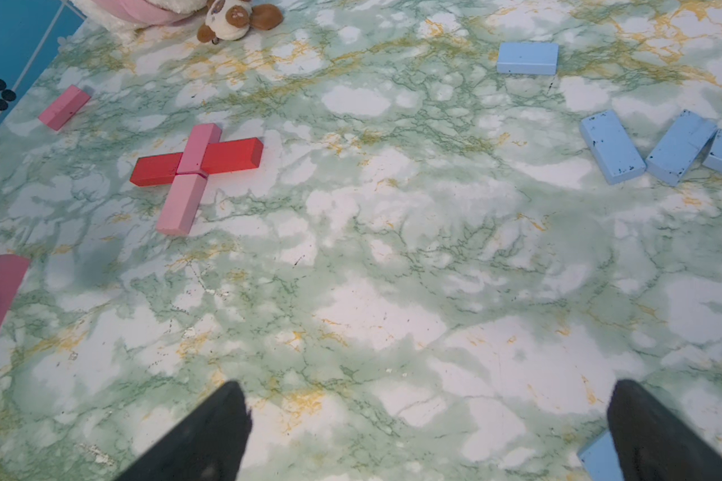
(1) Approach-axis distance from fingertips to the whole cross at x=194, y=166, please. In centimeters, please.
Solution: approximately 31.1 centimeters
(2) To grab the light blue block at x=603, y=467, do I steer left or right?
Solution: right
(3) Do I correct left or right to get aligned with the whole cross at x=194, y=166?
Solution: left
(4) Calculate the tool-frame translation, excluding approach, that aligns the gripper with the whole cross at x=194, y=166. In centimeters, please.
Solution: 24.7 centimeters to the left / 7.6 centimeters down
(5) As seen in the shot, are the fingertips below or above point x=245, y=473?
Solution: above
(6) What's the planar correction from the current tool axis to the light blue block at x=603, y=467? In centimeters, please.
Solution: 11.3 centimeters to the right / 16.2 centimeters down
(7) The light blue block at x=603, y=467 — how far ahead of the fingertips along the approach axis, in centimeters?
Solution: approximately 7.6 centimeters
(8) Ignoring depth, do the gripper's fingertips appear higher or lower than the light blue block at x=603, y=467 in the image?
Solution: higher
